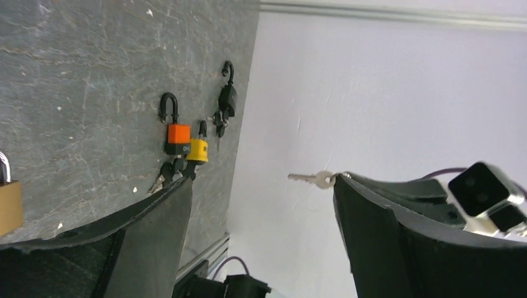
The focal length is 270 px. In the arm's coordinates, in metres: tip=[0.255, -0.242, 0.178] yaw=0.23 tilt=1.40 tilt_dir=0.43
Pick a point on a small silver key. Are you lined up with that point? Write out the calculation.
Small silver key: pixel (322, 179)
Spot straight below the gripper: (2, 150)
Error right in the image: about 0.046 m
Error up in the image: about -0.036 m
Image right, in the arm's axes = (cos(yaw), sin(yaw)) = (cos(0.23), sin(0.23)) = (0.974, 0.228)
Image up, in the arm's axes = (-sin(yaw), cos(yaw)) = (-0.228, 0.974)
Move = error right * image right + error up * image up = 0.046 * (0.974, 0.228) + (-0.036) * (-0.228, 0.974) = (0.053, -0.025) m
Target = tip + move = (0.255, -0.242) + (0.053, -0.025) = (0.308, -0.267) m
Length of the move = sqrt(0.053^2 + (-0.025)^2) = 0.059 m
Lined up (within 0.02 m)? 0.059 >= 0.02, so no
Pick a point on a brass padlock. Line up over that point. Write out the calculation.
Brass padlock: pixel (10, 186)
Spot straight below the gripper: (2, 150)
Error right in the image: about -0.015 m, after correcting for the viewing angle (in raw pixels, the point is right of the landing spot)
Error up in the image: about -0.016 m
Image right, in the arm's axes = (cos(yaw), sin(yaw)) = (cos(0.23), sin(0.23)) = (0.974, 0.228)
Image up, in the arm's axes = (-sin(yaw), cos(yaw)) = (-0.228, 0.974)
Move = error right * image right + error up * image up = -0.015 * (0.974, 0.228) + (-0.016) * (-0.228, 0.974) = (-0.011, -0.019) m
Target = tip + move = (0.255, -0.242) + (-0.011, -0.019) = (0.244, -0.261) m
Length of the move = sqrt((-0.011)^2 + (-0.019)^2) = 0.022 m
Lined up to begin with (within 0.02 m)? 0.022 >= 0.02, so no
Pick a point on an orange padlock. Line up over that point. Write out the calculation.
Orange padlock: pixel (178, 131)
Spot straight below the gripper: (2, 150)
Error right in the image: about 0.176 m
Error up in the image: about -0.106 m, after correcting for the viewing angle (in raw pixels, the point is above the landing spot)
Image right, in the arm's axes = (cos(yaw), sin(yaw)) = (cos(0.23), sin(0.23)) = (0.974, 0.228)
Image up, in the arm's axes = (-sin(yaw), cos(yaw)) = (-0.228, 0.974)
Move = error right * image right + error up * image up = 0.176 * (0.974, 0.228) + (-0.106) * (-0.228, 0.974) = (0.196, -0.063) m
Target = tip + move = (0.255, -0.242) + (0.196, -0.063) = (0.451, -0.305) m
Length of the move = sqrt(0.196^2 + (-0.063)^2) = 0.206 m
Lined up to begin with (within 0.02 m)? 0.206 >= 0.02, so no
